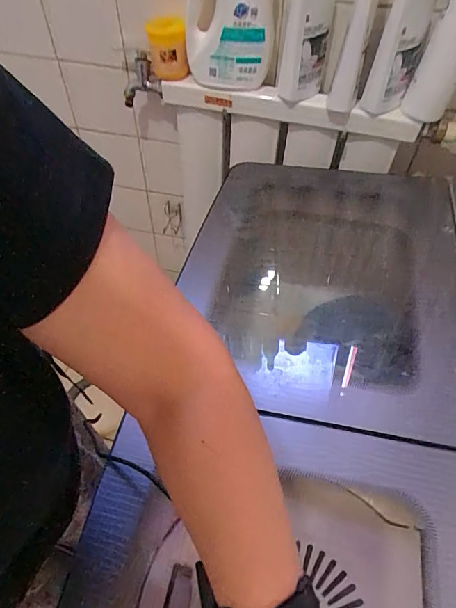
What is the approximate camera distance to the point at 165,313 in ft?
0.833

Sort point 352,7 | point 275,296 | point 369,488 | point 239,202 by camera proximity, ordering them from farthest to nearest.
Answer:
point 275,296, point 239,202, point 352,7, point 369,488

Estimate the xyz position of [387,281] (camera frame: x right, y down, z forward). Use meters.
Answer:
(0.374, -0.053, 0.975)

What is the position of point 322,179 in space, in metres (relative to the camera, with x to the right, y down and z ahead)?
(0.185, -0.243, 0.810)

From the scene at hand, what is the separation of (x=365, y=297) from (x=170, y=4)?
754mm

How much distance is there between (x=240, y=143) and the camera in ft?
2.989

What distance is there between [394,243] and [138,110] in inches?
26.14

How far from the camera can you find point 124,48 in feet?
2.909

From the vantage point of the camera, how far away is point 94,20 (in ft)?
2.908

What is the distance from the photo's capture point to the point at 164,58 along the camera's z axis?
2.723 ft

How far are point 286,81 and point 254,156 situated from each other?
15.9cm

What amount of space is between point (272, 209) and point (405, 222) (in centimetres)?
29.8

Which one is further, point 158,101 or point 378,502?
point 158,101

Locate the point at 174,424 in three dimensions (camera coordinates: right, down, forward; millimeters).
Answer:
(-35, 78, 271)

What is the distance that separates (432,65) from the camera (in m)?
0.709

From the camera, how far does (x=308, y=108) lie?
0.813 meters

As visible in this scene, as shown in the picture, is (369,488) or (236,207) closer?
(369,488)

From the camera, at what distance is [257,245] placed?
1.109 m

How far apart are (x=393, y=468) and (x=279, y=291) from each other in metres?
0.782

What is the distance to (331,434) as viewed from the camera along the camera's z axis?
1.550 ft

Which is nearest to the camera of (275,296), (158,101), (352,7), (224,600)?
(224,600)

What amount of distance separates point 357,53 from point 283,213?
1.122 ft

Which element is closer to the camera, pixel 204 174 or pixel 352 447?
pixel 352 447
